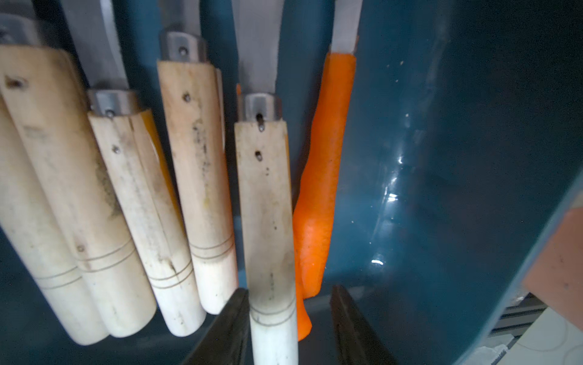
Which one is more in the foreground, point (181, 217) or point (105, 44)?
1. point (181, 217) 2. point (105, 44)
2
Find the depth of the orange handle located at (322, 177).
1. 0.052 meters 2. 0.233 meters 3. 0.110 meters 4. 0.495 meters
3
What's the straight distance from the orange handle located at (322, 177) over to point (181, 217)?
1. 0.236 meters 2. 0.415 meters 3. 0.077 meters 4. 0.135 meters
3
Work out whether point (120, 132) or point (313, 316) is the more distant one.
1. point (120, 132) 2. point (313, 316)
2
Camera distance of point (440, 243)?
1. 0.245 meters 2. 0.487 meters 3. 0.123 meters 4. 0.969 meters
3
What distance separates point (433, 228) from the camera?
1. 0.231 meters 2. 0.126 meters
2
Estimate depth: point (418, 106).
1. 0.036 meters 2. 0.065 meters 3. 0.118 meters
3
